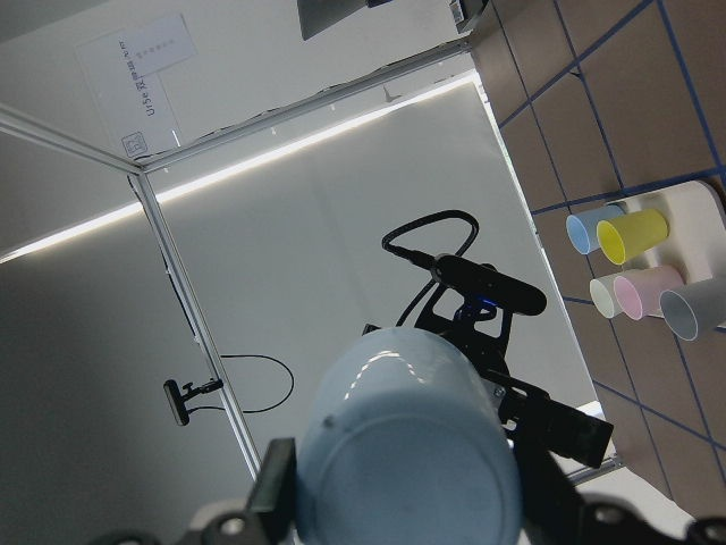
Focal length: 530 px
**Question:** teleop here, will the yellow cup at (626, 235) fit between the pads at 5 inches open? Return JSON.
**Answer:** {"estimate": true}

**Question:** From the camera, how far is the yellow cup at (626, 235)? [inches] Return JSON.
**Answer:** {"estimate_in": 32.3}

